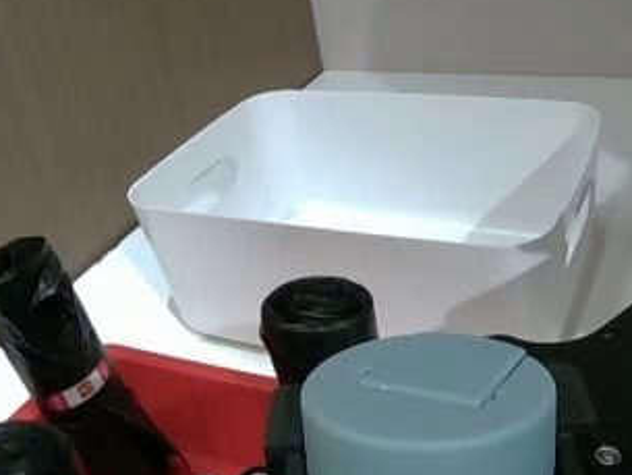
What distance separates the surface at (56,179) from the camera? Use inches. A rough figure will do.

27

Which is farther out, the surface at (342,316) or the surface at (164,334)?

surface at (164,334)

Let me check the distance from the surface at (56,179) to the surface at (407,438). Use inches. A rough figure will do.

23

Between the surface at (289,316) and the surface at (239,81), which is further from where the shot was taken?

surface at (239,81)

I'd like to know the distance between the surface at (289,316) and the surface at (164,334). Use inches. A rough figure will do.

12

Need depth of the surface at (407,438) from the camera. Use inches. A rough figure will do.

6

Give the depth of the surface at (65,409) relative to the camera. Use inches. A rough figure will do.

17

